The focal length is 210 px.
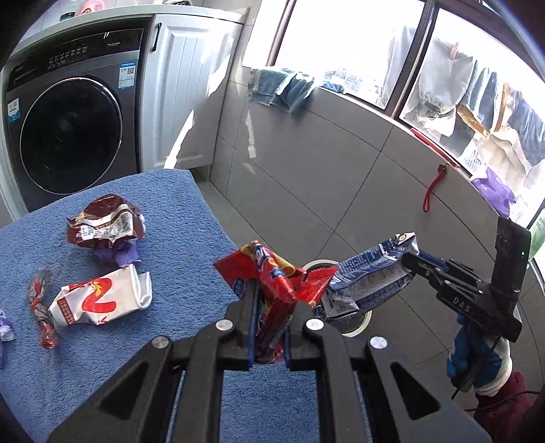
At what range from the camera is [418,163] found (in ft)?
1.297

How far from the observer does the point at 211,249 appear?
28.2 cm

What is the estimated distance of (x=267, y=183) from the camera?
2.745 ft

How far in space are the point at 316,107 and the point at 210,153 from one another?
0.687 m

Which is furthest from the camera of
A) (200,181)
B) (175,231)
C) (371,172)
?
(200,181)

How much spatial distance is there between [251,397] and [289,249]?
2.351 ft

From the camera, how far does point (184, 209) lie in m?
0.319

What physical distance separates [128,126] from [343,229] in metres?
0.897

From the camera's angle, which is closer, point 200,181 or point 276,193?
point 276,193

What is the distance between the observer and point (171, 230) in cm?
28.5

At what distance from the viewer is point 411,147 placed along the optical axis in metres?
0.393

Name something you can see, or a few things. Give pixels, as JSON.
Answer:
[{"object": "dark red sleeve", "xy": [507, 405]}, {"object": "red wrapper", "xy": [272, 276]}]

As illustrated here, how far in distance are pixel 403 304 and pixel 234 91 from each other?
107.2 cm

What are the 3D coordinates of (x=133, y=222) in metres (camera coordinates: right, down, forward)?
(-0.161, -0.009, 0.210)

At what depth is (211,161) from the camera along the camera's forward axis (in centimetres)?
109.3

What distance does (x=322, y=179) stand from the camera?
2.084 feet

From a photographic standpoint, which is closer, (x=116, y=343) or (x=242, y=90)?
(x=116, y=343)

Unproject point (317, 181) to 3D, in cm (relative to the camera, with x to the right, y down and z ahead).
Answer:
(15.5, -15.7, 64.9)
